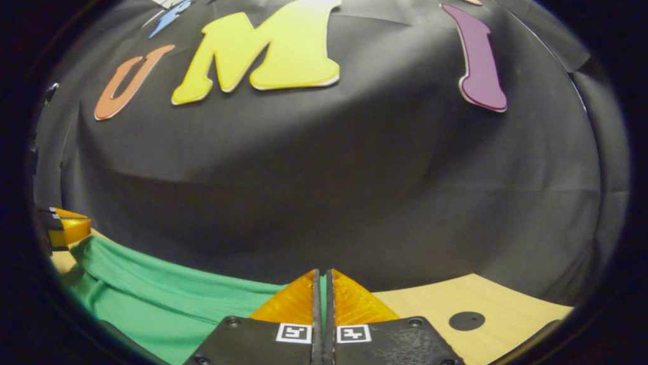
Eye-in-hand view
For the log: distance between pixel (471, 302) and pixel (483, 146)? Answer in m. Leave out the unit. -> 0.290
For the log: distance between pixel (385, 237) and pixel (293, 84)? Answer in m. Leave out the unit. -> 0.294
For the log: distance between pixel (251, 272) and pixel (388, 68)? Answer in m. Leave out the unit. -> 0.431
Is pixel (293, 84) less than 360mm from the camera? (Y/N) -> Y
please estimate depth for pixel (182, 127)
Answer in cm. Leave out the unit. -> 27.7
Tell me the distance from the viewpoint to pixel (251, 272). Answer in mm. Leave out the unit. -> 285
